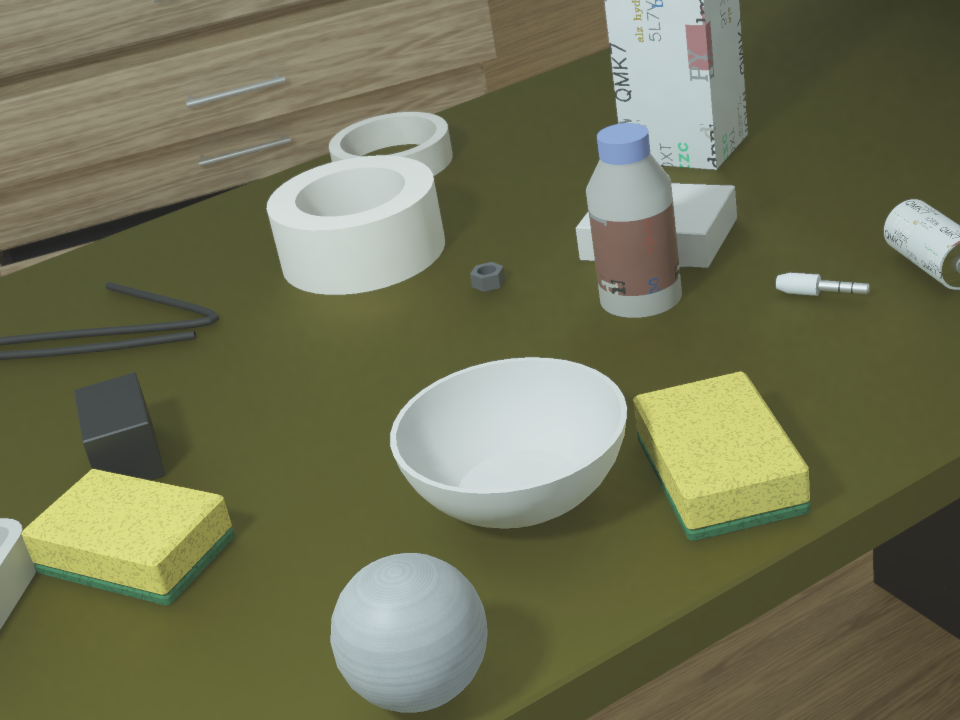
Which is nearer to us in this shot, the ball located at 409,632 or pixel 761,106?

the ball located at 409,632

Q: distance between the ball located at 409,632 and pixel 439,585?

2.4 centimeters

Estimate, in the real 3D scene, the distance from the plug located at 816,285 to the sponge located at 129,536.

42.1 centimeters

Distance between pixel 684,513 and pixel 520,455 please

11.3 centimeters

